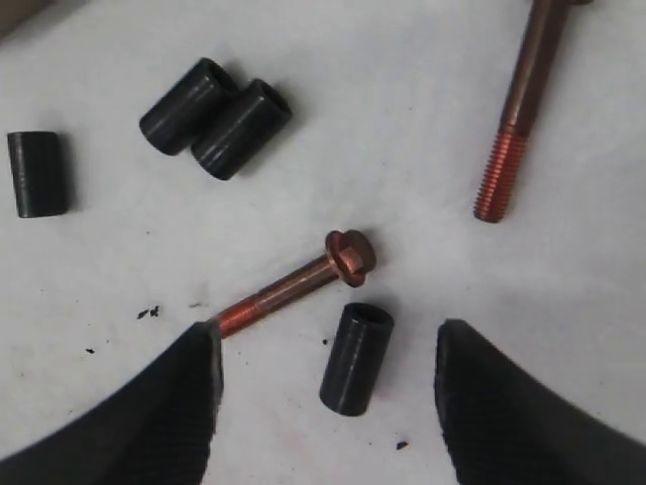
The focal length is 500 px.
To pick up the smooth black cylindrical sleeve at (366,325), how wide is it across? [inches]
I'd estimate 0.6 in.
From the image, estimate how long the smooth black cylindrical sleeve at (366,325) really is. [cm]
Approximately 3.6 cm.
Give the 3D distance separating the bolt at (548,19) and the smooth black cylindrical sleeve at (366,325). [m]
Looks like 0.103 m.
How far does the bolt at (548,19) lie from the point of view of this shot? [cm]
About 14.0 cm.
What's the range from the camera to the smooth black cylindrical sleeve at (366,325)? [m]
Approximately 0.160 m.
